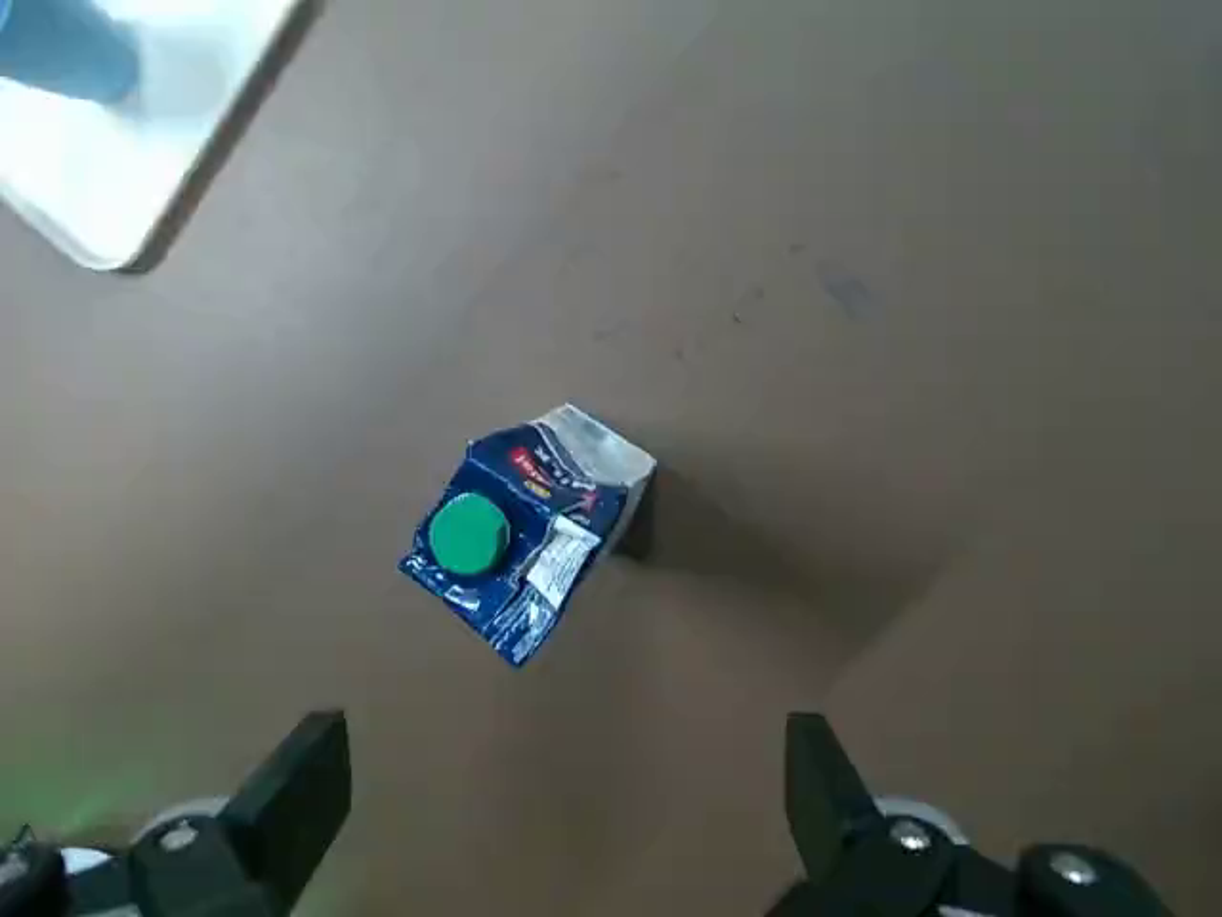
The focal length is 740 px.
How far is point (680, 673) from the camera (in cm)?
50.0
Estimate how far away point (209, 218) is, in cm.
51.0
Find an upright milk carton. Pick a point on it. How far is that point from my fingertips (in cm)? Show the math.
Where the fingertips would meet: at (573, 720), depth ≈ 15.6 cm
Upright milk carton: at (512, 541), depth ≈ 31.2 cm
Ahead = object depth - fingertip depth = 31.2 - 15.6 = 15.6 cm
Right of the fingertips ≈ -3.4 cm
Down from the fingertips ≈ -2.1 cm
Total distance = sqrt(ahead^2 + right^2 + down^2) = sqrt(15.6^2 + (-3.4)^2 + (-2.1)^2) = 16.1 cm
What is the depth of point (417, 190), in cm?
48.8
